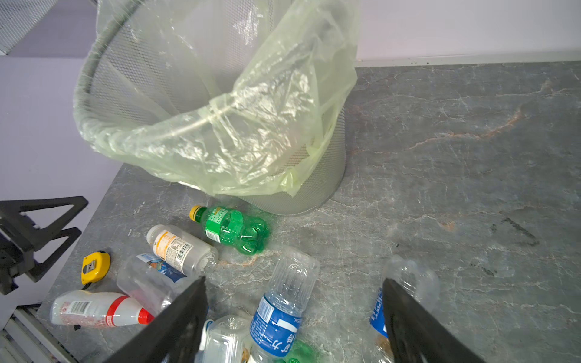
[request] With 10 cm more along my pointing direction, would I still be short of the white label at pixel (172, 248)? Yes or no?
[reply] yes
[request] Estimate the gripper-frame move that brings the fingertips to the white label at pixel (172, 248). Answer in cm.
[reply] 21.3 to the left, 18.7 down and 21.0 forward
